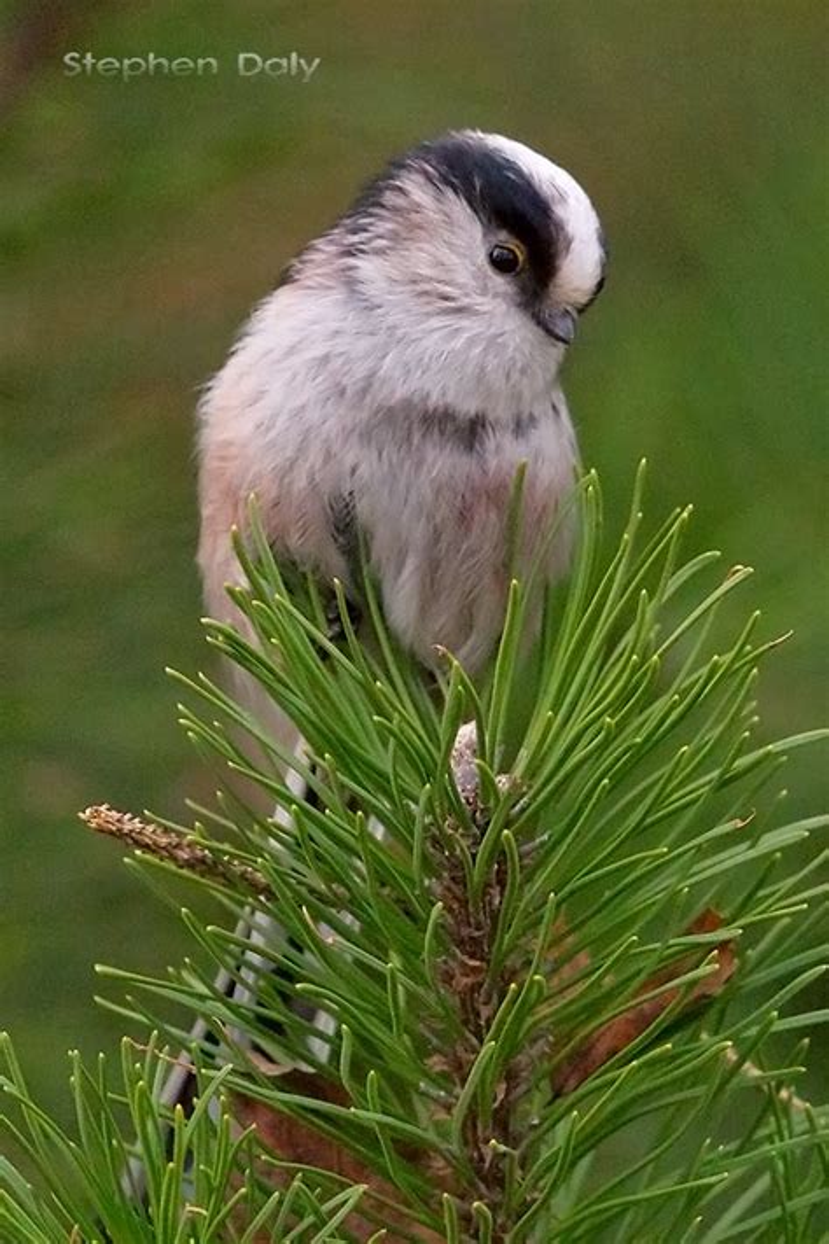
Edge to edge, the bird at (406,403) spans 4.3 centimetres.
